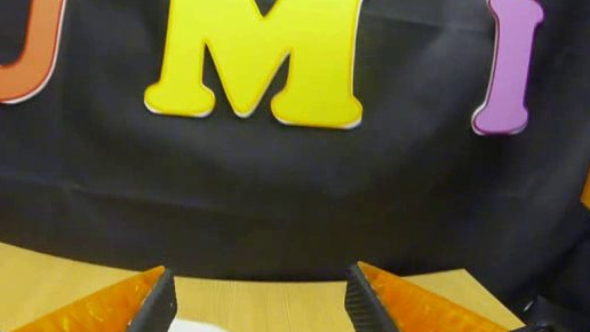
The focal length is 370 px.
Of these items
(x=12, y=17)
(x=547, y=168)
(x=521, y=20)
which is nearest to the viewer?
(x=12, y=17)

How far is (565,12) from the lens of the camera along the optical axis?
0.574 metres

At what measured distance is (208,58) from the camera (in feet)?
1.649

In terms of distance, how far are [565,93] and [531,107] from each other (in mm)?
124

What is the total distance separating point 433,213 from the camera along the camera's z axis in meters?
0.648

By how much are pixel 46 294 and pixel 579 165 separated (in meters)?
1.081

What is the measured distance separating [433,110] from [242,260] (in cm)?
43.6

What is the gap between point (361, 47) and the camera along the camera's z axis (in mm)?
527

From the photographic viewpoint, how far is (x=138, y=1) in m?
0.464

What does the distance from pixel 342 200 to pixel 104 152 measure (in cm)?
39.4

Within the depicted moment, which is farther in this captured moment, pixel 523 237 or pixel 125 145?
pixel 523 237

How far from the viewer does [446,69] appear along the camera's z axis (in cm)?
56.0

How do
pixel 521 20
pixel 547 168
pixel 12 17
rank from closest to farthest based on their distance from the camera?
1. pixel 12 17
2. pixel 521 20
3. pixel 547 168

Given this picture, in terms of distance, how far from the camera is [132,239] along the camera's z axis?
580 millimetres

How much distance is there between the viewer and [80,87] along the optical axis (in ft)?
1.616

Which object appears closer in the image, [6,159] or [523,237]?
[6,159]

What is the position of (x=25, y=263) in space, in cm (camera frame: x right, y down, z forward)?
(-48.3, 22.6, 52.0)

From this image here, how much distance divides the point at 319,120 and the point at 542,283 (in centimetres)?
70.8

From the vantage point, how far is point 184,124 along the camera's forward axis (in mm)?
526

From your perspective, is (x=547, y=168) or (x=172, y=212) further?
(x=547, y=168)

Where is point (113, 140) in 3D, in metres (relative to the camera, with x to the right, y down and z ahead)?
(-0.282, -0.039, 0.521)

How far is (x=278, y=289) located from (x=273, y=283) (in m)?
0.018

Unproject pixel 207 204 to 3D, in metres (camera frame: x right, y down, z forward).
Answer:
(-0.138, 0.072, 0.570)
